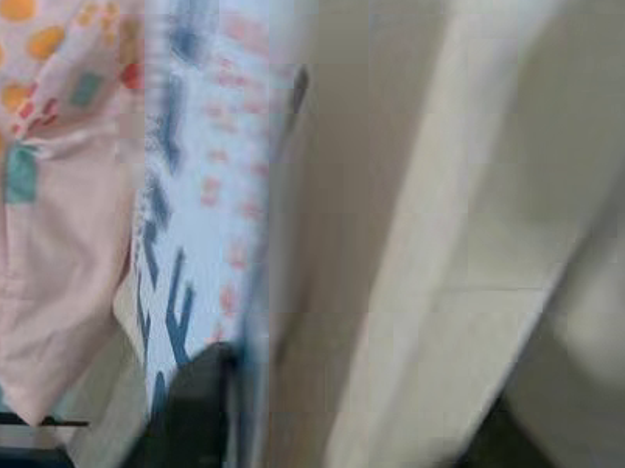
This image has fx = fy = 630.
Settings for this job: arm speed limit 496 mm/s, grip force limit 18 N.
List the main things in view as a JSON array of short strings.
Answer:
["pink patterned fabric", "light blue printed item", "pale beige surface", "dark blurry gripper tips"]
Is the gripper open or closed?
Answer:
open
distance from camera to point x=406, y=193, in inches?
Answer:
2.8
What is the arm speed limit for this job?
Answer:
496 mm/s
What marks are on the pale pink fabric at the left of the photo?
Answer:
colourful spots and patches
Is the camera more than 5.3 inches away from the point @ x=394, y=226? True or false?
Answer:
False.
